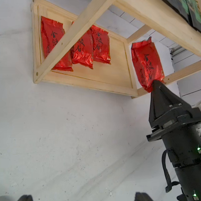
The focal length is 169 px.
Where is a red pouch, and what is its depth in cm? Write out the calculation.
Pixel: (147, 66)
Edges: (135, 70), (160, 61)
Span in the image = √((160 − 135)² + (70 − 61)²) = 27 px
True span ≈ 5.3 cm
Depth = focal length × true span / span in the image = 169 × 5.3 / 27 = 33.2 cm
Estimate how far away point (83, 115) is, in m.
0.38
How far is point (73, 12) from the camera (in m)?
0.46
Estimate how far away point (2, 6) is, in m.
0.33
